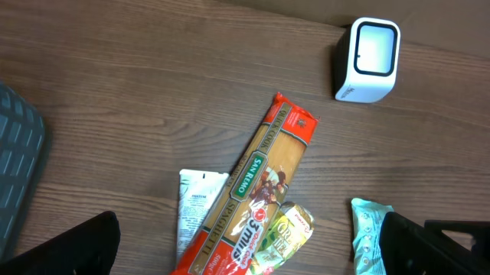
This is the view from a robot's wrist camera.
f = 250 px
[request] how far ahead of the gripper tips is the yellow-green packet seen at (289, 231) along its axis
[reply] around 18.0 cm
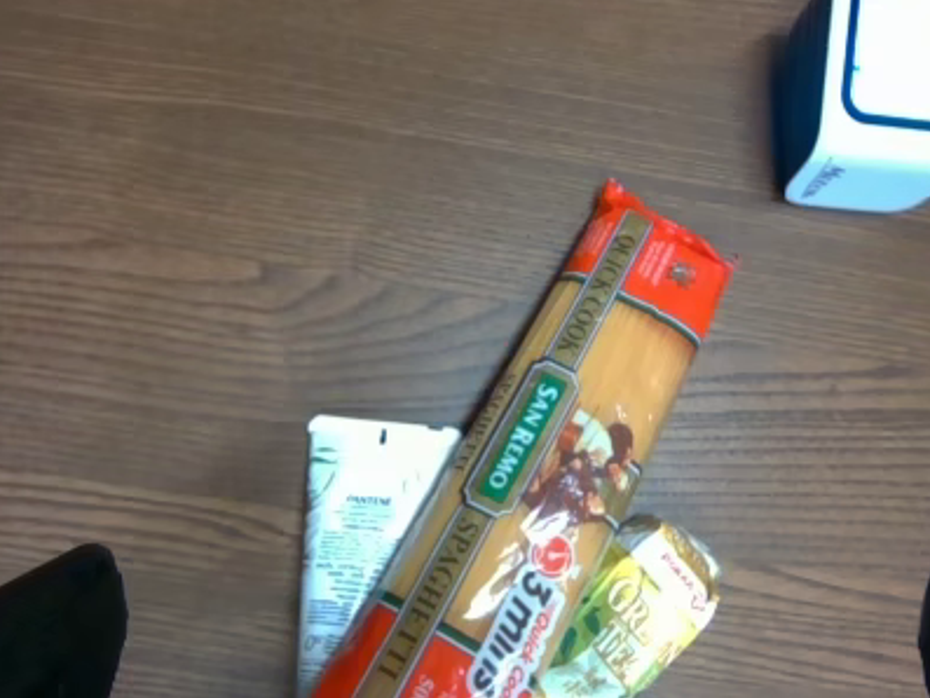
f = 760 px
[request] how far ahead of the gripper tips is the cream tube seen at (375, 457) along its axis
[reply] around 23.3 cm
